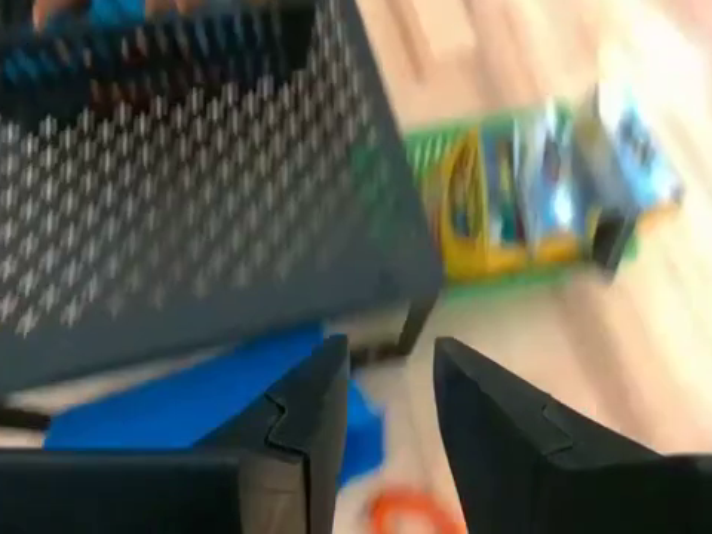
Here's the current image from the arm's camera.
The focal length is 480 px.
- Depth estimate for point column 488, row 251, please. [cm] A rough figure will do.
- Approximately 23 cm.
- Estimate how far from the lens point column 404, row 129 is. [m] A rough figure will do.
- Approximately 0.38 m.
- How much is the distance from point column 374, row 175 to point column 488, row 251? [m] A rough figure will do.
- Approximately 0.07 m.
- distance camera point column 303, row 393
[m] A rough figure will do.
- Approximately 0.07 m.
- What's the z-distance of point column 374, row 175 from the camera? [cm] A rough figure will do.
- Approximately 20 cm.
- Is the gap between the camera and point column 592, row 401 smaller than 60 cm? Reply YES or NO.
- YES.
